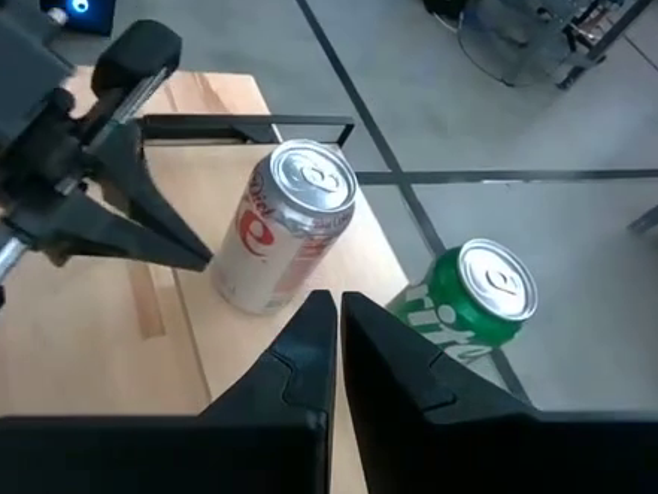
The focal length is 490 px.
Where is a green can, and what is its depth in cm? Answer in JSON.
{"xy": [469, 306], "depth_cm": 27.2}
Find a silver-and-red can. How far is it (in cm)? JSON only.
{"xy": [296, 206], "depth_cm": 26.8}
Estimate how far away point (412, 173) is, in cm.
212.2
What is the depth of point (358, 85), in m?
2.38
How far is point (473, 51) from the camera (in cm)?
298.4
